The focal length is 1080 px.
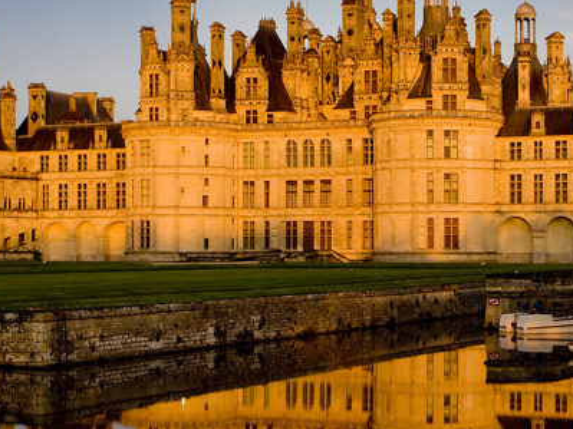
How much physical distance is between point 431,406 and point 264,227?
168 ft

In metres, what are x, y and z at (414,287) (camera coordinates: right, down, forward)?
(5.23, 3.00, 43.75)

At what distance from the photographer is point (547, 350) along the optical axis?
115 ft

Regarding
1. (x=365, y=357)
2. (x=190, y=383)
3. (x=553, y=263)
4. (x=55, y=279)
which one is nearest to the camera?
(x=190, y=383)

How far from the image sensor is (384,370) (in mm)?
31056

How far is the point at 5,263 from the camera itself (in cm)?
6745

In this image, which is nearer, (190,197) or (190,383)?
(190,383)

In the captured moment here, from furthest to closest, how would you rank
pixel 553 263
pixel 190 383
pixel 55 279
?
pixel 553 263 > pixel 55 279 > pixel 190 383

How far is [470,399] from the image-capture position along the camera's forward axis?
1034 inches

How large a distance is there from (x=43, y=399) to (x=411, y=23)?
162ft

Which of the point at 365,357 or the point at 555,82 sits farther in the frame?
the point at 555,82

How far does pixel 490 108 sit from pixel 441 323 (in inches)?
1113

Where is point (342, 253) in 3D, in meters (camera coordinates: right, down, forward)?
(3.85, 2.67, 73.89)

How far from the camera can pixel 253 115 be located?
76288 millimetres

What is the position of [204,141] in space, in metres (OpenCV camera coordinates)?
(-5.60, -5.03, 75.00)

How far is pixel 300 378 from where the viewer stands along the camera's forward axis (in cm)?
2921

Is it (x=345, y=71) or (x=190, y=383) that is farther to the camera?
(x=345, y=71)

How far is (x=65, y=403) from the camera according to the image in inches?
992

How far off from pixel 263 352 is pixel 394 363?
4.32 metres

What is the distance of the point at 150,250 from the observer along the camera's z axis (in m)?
74.4

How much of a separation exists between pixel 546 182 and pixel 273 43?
78.1 feet

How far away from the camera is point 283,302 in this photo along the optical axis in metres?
37.1

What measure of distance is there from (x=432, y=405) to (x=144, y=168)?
51817 mm
